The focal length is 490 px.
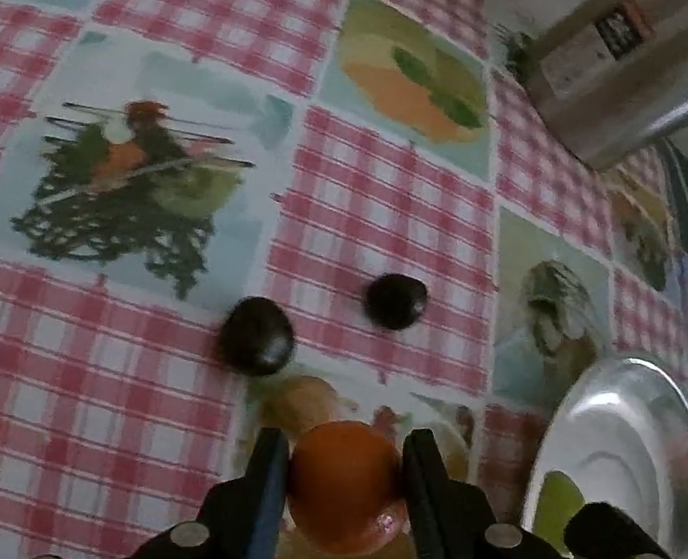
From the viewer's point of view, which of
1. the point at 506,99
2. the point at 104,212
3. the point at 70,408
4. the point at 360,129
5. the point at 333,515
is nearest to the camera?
the point at 333,515

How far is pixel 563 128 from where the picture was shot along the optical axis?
13.44 inches

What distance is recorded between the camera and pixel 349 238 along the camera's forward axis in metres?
0.225

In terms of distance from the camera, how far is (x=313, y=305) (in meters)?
0.206

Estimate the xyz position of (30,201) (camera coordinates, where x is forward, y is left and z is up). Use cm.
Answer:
(16.2, 12.2, 3.2)

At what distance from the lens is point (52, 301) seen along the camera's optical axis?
157mm

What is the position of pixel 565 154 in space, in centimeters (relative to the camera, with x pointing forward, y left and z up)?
(34.9, -17.2, 9.9)

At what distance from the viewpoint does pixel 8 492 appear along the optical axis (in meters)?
0.128

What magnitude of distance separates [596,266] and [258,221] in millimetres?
242

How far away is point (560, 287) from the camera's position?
0.952 ft

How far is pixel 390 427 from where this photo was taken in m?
0.205

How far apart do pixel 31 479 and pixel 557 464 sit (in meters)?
0.257

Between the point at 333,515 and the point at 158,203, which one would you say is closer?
the point at 333,515

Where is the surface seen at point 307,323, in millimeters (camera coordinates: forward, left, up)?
(202, 15, -18)

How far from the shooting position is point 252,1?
9.52 inches

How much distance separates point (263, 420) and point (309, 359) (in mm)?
32

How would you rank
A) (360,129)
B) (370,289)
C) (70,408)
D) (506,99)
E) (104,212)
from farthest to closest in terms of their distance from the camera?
(506,99), (360,129), (370,289), (104,212), (70,408)

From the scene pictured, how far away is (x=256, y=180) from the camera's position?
211mm

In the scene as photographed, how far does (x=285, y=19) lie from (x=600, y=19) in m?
0.221

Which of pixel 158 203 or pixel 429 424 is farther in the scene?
pixel 429 424

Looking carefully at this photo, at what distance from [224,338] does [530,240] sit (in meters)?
0.202

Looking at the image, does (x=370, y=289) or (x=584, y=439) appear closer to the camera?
(x=370, y=289)

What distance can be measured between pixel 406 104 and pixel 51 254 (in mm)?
202
